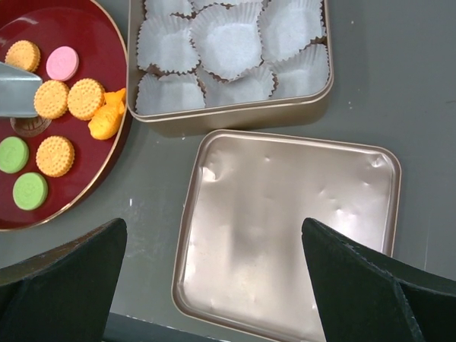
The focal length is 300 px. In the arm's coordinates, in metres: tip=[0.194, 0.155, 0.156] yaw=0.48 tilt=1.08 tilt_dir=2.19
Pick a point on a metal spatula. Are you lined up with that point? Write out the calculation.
Metal spatula: at (7, 87)
Going straight down, the gripper lands at: (254, 233)
Gap right in the image ~ -0.297 m
Gap up in the image ~ 0.178 m
Image right, in the arm's axes = (cos(yaw), sin(yaw)) = (cos(0.48), sin(0.48)) = (0.887, 0.462)
Image up, in the arm's axes = (-sin(yaw), cos(yaw)) = (-0.462, 0.887)
Move = gap right * image right + gap up * image up = -0.297 * (0.887, 0.462) + 0.178 * (-0.462, 0.887) = (-0.346, 0.021) m
Goal = tip + move = (0.194, 0.155) + (-0.346, 0.021) = (-0.152, 0.176) m
Length of the move = sqrt((-0.346)**2 + 0.021**2) = 0.347 m
Lined up (within 0.02 m)? 0.347 >= 0.02, so no
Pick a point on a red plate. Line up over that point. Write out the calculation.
Red plate: at (78, 24)
Going straight down, the gripper lands at: (254, 233)
Gap right in the image ~ -0.212 m
Gap up in the image ~ 0.259 m
Image right, in the arm's axes = (cos(yaw), sin(yaw)) = (cos(0.48), sin(0.48)) = (0.887, 0.462)
Image up, in the arm's axes = (-sin(yaw), cos(yaw)) = (-0.462, 0.887)
Move = gap right * image right + gap up * image up = -0.212 * (0.887, 0.462) + 0.259 * (-0.462, 0.887) = (-0.308, 0.132) m
Goal = tip + move = (0.194, 0.155) + (-0.308, 0.132) = (-0.114, 0.287) m
Length of the move = sqrt((-0.308)**2 + 0.132**2) = 0.335 m
Lined up before the move (within 0.02 m)? 0.335 >= 0.02, so no
